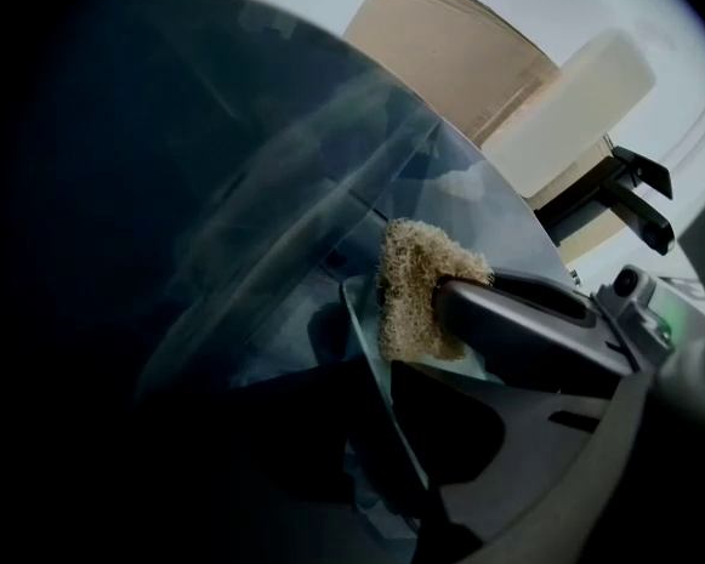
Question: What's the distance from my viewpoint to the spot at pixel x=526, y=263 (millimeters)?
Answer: 167 millimeters from the camera.

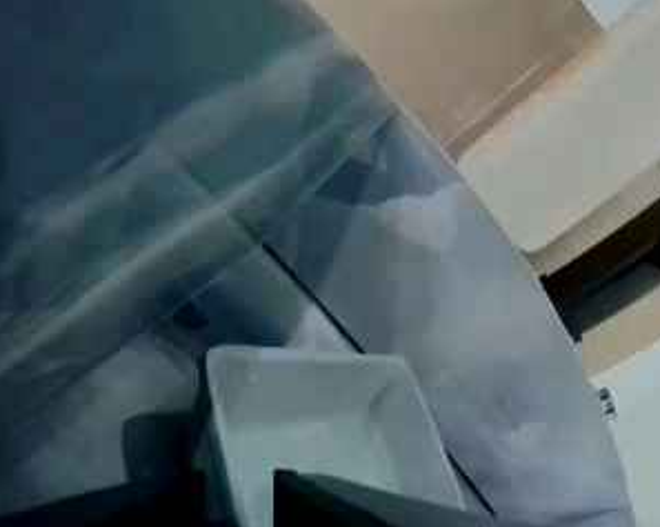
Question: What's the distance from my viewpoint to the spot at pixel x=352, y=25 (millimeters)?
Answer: 310 millimeters from the camera.

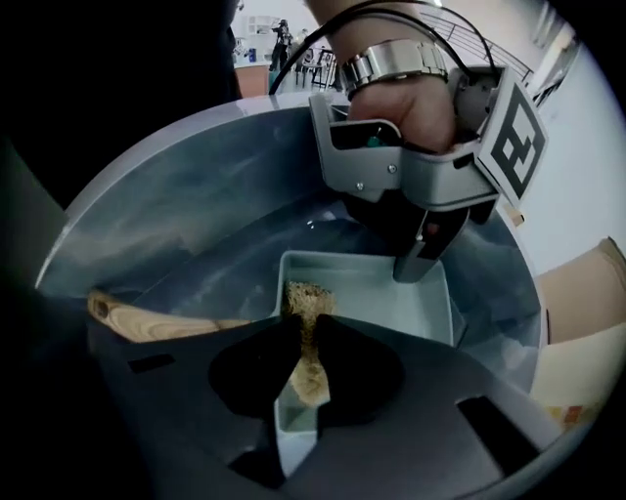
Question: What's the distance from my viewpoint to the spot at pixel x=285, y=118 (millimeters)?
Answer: 93 millimeters from the camera.

